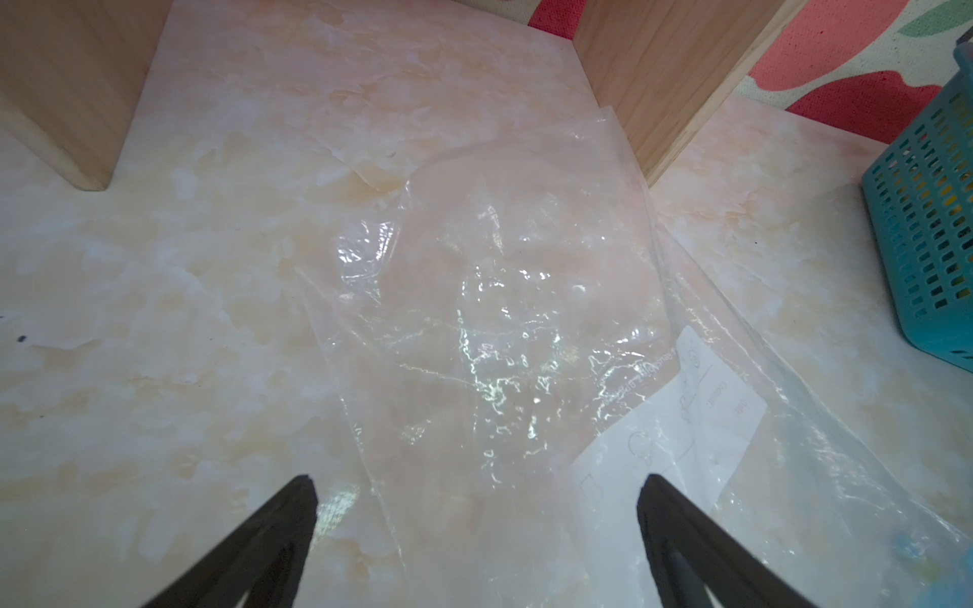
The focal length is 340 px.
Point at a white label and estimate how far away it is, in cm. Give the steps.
Location: (684, 438)
Edge pixels: (592, 577), (716, 355)
Size in the image = √((716 − 592)² + (577 − 355)²) = 254 px
Real size ≈ 15.7 cm
Depth = focal length × real size / size in the image = 340 × 15.7 / 254 = 21.0 cm
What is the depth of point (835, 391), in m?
0.244
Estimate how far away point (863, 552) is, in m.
0.199
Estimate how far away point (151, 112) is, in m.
0.238
